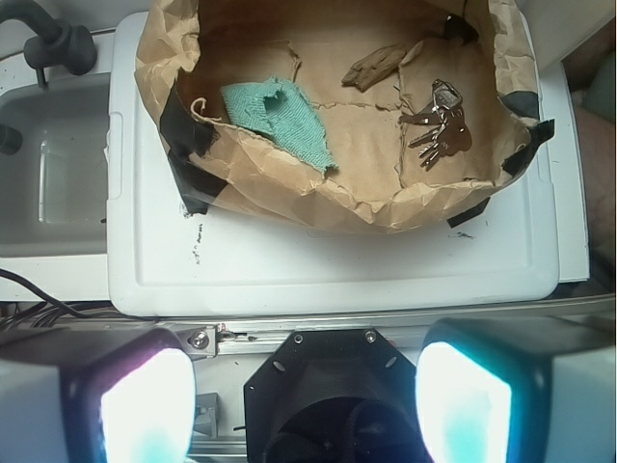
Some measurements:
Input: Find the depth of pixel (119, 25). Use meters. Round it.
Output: 0.31
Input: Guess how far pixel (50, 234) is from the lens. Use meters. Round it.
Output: 0.34
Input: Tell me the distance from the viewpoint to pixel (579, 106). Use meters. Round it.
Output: 0.29
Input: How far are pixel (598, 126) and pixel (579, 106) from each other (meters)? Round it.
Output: 0.03
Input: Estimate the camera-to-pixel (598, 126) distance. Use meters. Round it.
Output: 0.29
